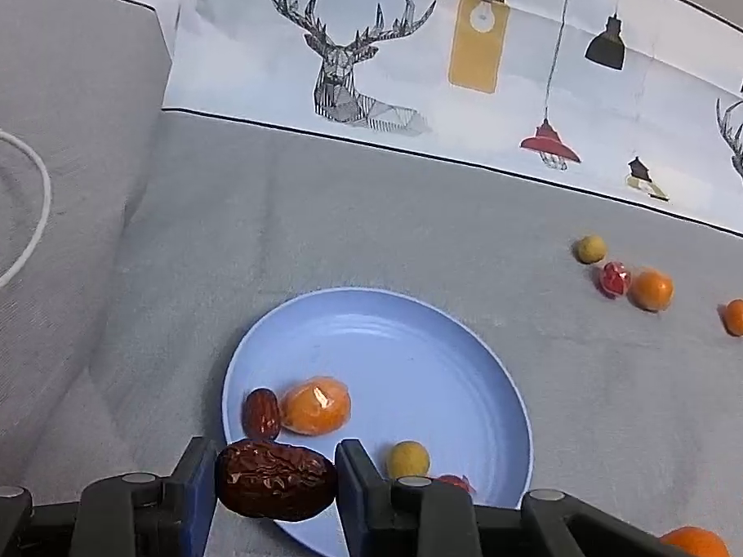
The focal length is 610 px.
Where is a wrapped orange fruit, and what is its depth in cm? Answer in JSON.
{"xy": [316, 405], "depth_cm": 34.5}
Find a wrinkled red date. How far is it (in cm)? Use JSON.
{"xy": [275, 479], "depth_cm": 13.6}
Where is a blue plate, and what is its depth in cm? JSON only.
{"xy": [380, 348], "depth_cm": 40.9}
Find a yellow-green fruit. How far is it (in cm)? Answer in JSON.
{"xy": [408, 458], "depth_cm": 34.4}
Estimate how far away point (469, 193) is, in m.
0.554
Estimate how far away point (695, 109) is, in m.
0.635
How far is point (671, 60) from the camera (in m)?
0.604
